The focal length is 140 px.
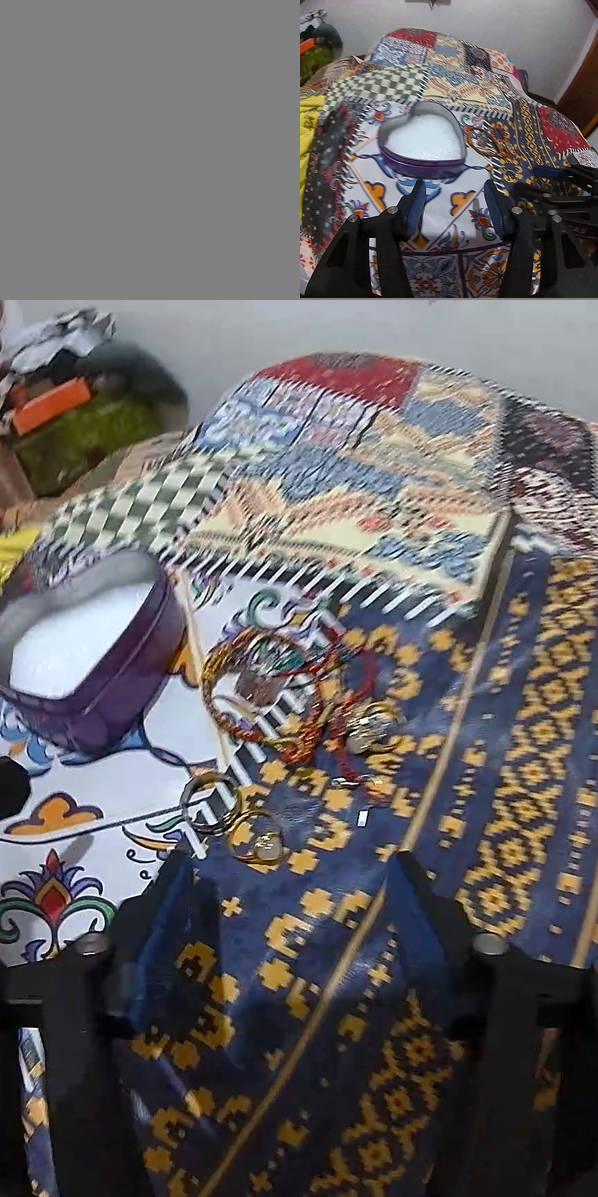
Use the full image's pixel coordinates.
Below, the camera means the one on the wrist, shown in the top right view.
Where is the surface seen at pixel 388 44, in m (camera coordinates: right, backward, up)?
(-0.253, -0.414, 0.422)

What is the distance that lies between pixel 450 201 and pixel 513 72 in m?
0.789

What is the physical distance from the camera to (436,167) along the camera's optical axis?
138mm

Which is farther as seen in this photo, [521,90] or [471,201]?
[521,90]

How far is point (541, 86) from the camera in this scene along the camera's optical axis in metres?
1.535

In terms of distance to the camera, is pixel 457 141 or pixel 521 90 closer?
pixel 457 141

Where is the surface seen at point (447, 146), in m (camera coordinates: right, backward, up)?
(-0.001, -0.155, 0.002)

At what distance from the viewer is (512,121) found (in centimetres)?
24.6

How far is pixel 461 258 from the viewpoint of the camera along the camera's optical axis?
0.326 feet

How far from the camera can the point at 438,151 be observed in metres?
0.150

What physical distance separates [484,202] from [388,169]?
11.5 cm

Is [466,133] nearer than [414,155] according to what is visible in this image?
No

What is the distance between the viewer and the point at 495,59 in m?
0.601

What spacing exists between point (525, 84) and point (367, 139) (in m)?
1.635

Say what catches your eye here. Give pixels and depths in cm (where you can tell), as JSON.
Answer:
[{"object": "bracelets", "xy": [489, 142]}, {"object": "purple heart-shaped tin", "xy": [420, 142], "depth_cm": 15.7}]

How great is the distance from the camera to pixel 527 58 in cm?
122.2

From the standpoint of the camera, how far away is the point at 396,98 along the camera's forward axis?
0.212m

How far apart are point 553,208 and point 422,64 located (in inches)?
14.14
